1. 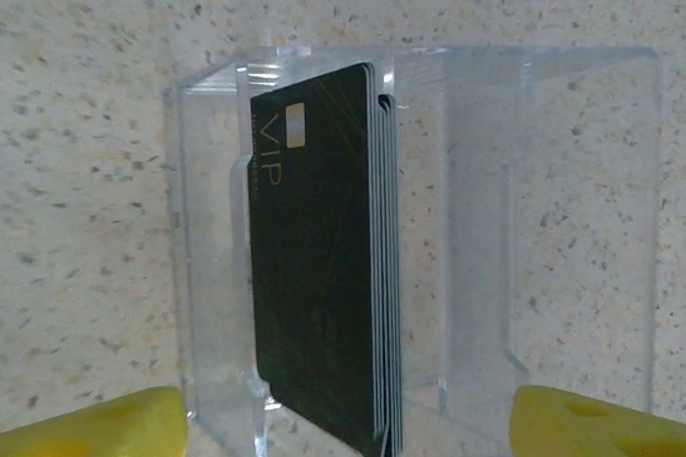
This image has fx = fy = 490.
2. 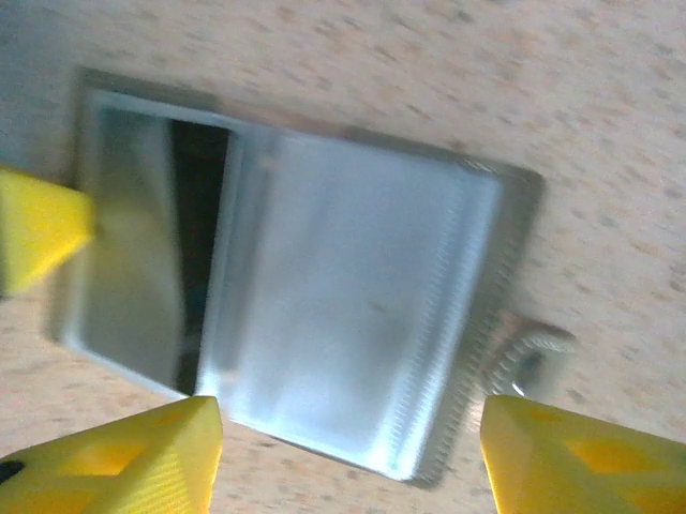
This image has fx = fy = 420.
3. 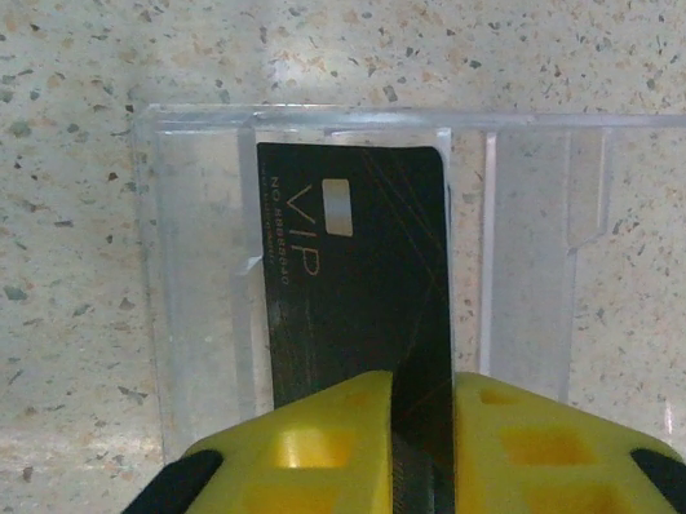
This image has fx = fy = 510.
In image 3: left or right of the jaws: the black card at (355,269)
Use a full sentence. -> To grasp the black card at (355,269), the jaws have to slide left.
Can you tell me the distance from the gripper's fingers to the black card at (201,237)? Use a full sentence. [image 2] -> The distance from the fingertips to the black card at (201,237) is 80 millimeters.
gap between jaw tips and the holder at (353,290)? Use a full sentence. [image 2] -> The gap between the jaw tips and the holder at (353,290) is about 45 millimeters.
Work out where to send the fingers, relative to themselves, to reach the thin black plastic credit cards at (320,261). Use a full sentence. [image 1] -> Seen from the gripper's frame, the fingertips reach the thin black plastic credit cards at (320,261) by moving 7 millimeters left, 10 millimeters up and 38 millimeters forward.
